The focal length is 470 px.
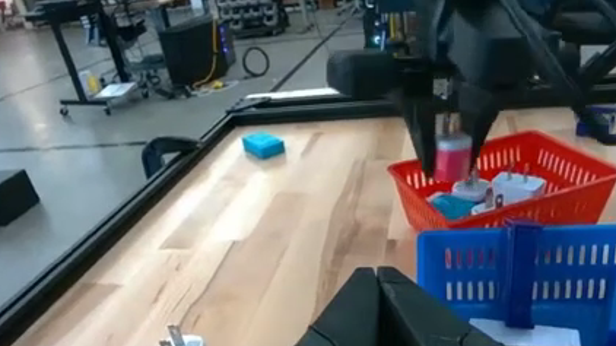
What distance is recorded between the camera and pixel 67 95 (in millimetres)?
4705

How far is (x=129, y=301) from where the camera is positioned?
38.9cm

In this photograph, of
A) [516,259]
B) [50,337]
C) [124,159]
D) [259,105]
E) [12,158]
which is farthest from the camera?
[12,158]

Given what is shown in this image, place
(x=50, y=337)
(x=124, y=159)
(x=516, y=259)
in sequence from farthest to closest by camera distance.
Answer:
1. (x=124, y=159)
2. (x=50, y=337)
3. (x=516, y=259)

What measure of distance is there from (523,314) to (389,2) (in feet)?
2.995

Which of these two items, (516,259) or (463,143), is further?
(463,143)

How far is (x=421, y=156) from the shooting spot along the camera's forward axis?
0.372 meters

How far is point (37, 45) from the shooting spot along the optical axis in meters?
5.826

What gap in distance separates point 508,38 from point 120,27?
437.5 cm

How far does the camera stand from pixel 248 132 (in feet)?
2.371

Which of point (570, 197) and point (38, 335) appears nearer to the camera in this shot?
point (570, 197)

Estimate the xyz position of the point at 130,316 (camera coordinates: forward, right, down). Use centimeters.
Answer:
(37.3, -13.9, 11.3)

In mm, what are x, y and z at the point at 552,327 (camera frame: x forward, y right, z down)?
(285, 155, 98)

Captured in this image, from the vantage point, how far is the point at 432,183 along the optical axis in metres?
0.412

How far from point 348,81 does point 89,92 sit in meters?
4.258

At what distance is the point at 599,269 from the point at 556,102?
15.82 inches

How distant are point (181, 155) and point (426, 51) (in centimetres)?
38.8

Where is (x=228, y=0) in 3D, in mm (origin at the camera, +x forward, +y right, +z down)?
(4930, -795, -1731)

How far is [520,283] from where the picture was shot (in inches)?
10.55

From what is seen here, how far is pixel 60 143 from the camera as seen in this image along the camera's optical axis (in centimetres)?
354.6

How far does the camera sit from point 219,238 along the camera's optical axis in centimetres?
45.7

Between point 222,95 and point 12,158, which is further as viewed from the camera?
point 222,95

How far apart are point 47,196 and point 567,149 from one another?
288.1 cm
